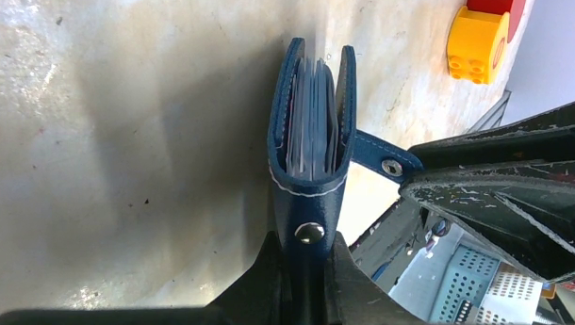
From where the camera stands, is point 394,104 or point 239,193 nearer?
point 239,193

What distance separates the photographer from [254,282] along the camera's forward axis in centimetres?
9.4

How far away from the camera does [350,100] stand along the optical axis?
0.12 meters

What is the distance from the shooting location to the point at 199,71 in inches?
4.53

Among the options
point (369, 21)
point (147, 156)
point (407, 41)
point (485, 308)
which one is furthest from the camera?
point (485, 308)

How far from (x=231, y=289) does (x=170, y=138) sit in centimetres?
4.7

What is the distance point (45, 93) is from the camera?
0.08 m

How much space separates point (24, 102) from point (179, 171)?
46 millimetres

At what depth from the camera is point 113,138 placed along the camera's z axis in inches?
3.94

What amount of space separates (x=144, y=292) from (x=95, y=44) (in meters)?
0.07

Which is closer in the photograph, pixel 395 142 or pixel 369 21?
pixel 369 21

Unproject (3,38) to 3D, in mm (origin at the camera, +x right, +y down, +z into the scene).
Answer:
(-50, -22, 75)

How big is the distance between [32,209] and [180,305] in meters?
0.07

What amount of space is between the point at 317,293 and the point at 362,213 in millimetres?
165

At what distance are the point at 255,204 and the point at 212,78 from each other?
0.06 meters

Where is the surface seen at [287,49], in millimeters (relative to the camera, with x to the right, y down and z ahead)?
(0, -39, 144)

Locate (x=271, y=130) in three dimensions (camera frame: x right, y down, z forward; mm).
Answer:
(-4, -8, 100)

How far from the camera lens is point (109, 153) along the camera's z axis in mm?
100

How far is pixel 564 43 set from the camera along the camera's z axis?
623 mm

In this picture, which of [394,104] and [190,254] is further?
[394,104]

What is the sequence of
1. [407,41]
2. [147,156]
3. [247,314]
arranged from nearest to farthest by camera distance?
1. [247,314]
2. [147,156]
3. [407,41]

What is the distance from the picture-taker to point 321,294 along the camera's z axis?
4.42 inches

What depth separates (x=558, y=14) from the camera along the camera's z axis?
24.16 inches
